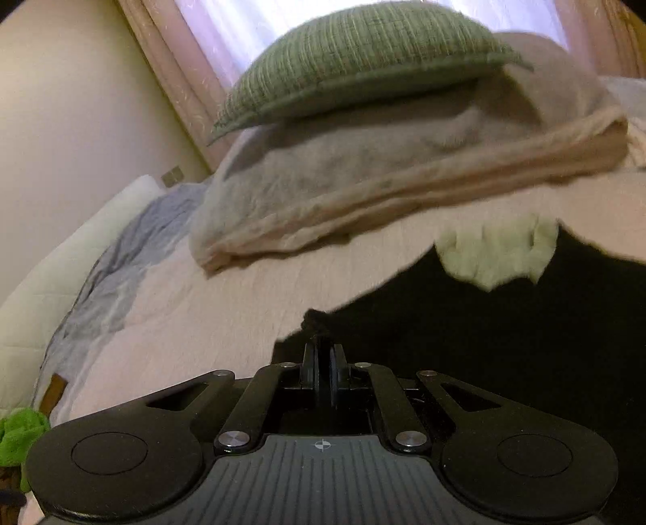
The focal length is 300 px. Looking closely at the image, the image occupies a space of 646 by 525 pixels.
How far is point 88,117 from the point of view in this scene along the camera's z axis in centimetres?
107.6

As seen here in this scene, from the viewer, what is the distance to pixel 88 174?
1.132 metres

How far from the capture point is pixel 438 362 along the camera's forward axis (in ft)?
0.482

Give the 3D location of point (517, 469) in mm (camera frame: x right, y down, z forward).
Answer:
(40, 39, 39)

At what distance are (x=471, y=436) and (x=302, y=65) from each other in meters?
0.399

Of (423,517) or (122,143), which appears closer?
(423,517)

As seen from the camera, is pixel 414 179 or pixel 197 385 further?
pixel 414 179

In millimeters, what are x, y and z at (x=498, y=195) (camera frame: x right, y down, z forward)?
(193, -84, 266)

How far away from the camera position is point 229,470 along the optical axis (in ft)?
0.150

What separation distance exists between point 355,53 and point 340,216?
206 millimetres

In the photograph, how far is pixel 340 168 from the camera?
33.7 cm

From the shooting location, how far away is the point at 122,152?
129.5cm

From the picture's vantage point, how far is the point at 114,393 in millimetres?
291

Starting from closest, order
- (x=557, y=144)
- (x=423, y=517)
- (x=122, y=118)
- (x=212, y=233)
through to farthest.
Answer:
1. (x=423, y=517)
2. (x=557, y=144)
3. (x=212, y=233)
4. (x=122, y=118)

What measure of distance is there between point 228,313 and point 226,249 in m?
0.105

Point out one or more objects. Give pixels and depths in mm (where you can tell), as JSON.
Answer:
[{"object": "black garment", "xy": [505, 343], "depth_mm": 139}, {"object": "white pillow", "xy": [69, 259], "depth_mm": 868}, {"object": "pink curtain", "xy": [182, 65]}, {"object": "folded beige blanket", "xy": [384, 174]}, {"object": "green striped cushion", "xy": [355, 61], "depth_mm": 290}]

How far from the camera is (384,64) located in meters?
0.281

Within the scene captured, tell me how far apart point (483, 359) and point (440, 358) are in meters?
0.024
